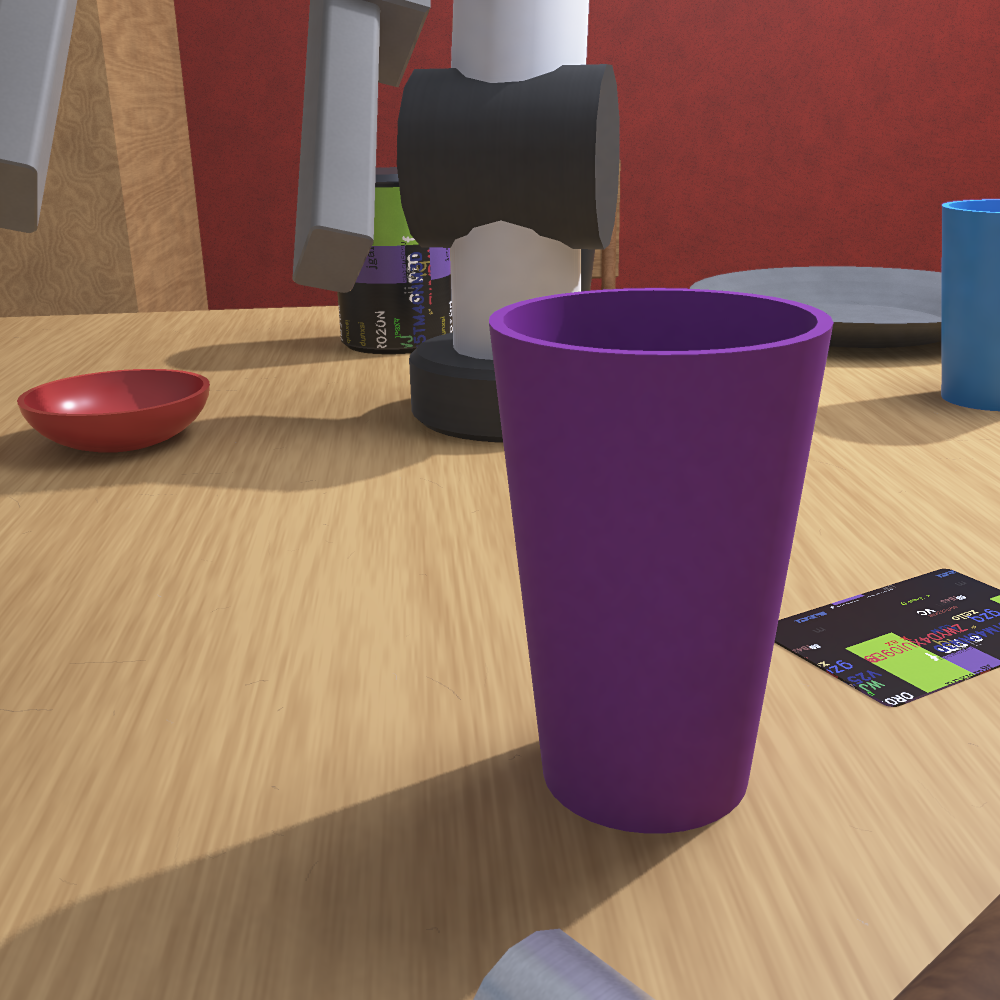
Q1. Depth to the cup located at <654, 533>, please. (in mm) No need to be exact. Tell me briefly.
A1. Around 215 millimeters.

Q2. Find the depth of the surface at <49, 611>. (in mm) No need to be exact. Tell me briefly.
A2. It's roughly 362 millimeters from the lens.

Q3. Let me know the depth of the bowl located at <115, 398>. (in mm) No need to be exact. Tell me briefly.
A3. The depth is 567 millimeters.

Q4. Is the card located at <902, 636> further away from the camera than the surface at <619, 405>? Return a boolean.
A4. true

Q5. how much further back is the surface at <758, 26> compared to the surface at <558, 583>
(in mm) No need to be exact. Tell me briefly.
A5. 2353 millimeters behind.

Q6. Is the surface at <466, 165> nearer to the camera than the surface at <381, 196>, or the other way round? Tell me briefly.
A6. The surface at <466, 165>.

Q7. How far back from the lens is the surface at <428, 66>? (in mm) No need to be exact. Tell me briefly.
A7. It's 2564 millimeters away.

